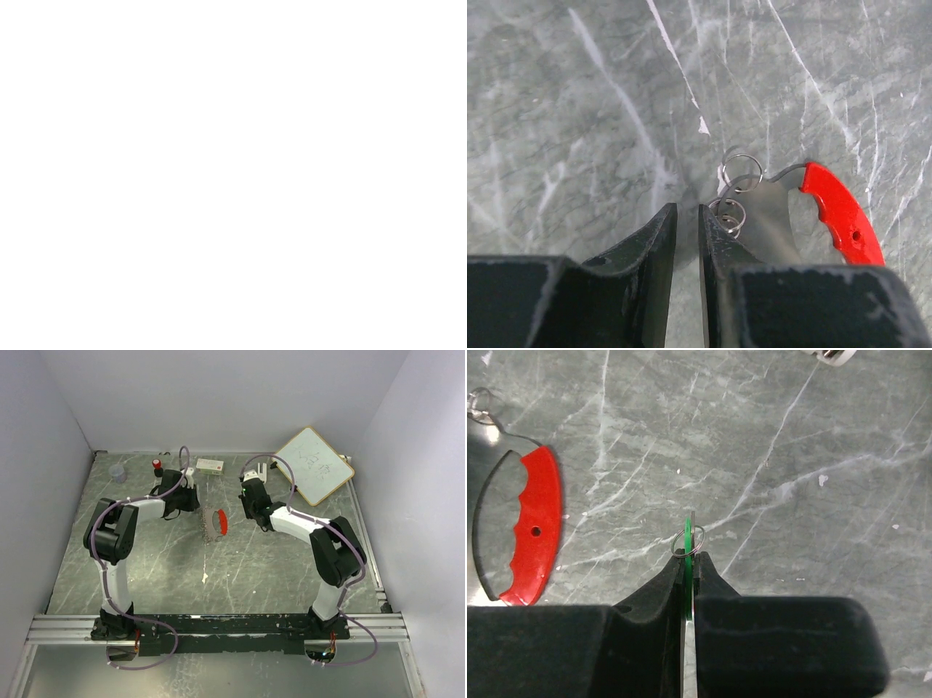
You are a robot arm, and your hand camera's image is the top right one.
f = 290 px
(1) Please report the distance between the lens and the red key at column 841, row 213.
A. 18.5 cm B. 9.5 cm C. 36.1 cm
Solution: A
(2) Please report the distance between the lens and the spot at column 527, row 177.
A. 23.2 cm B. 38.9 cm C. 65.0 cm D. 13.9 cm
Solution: D
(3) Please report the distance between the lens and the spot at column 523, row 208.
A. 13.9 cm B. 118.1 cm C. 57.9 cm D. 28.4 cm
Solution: A
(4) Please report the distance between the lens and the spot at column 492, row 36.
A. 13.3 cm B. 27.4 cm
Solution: A
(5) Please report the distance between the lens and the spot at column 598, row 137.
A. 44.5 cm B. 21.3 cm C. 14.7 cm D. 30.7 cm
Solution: C
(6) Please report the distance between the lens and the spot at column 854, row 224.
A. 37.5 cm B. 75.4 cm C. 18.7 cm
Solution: C
